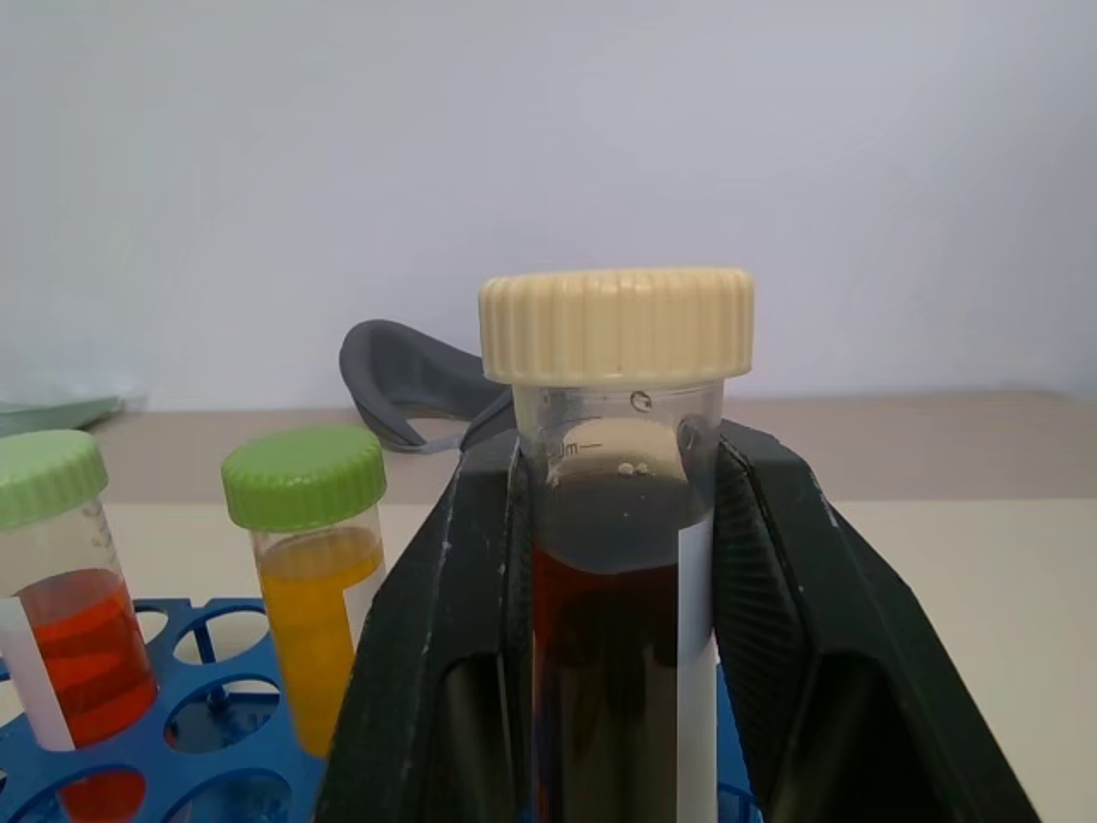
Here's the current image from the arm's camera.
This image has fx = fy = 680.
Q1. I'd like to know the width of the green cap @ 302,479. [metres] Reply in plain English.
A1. Width-wise, the green cap @ 302,479 comes in at 0.035 metres.

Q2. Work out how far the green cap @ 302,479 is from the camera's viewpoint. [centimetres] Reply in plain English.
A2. In camera coordinates, the green cap @ 302,479 has a depth of 14.9 centimetres.

